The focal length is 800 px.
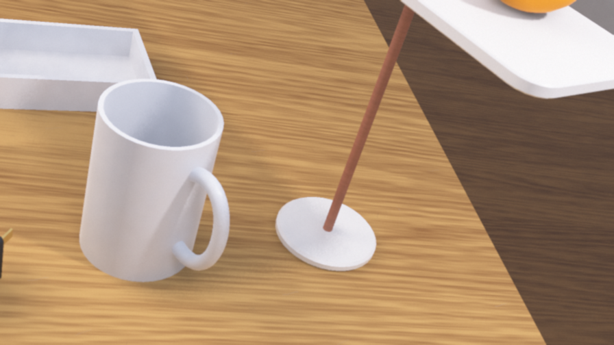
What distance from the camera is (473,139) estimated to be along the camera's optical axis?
228.4 centimetres

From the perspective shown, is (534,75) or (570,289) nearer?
(534,75)

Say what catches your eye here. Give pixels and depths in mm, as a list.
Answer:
- mug [152, 181]: 487 mm

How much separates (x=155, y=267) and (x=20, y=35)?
0.297 meters

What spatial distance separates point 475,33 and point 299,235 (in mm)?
246

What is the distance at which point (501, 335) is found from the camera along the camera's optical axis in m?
0.590

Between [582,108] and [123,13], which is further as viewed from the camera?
[582,108]

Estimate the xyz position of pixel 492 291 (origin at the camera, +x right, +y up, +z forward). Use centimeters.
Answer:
(14.5, -9.3, 62.8)

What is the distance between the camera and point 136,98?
0.533 meters

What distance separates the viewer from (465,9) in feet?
1.432

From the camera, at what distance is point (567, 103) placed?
265.3 centimetres

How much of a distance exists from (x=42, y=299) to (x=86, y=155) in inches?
6.18

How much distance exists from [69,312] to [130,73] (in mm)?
296

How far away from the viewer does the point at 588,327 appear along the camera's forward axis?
175.0 cm

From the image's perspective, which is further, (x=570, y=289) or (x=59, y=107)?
(x=570, y=289)

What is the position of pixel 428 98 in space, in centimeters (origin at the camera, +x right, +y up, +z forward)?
(36.5, 22.1, 241.3)

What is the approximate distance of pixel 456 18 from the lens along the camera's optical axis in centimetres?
42.2

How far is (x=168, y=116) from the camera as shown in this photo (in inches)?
21.55
